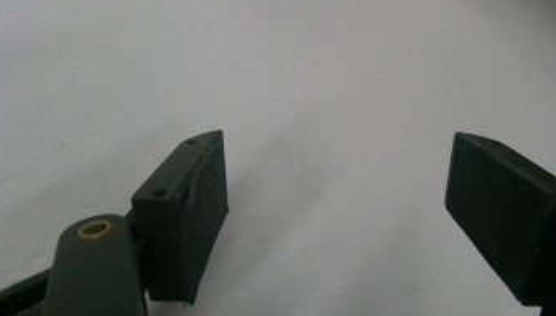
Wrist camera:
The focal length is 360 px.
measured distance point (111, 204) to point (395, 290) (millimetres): 109
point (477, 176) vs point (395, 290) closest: point (477, 176)
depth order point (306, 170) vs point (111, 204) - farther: point (306, 170)
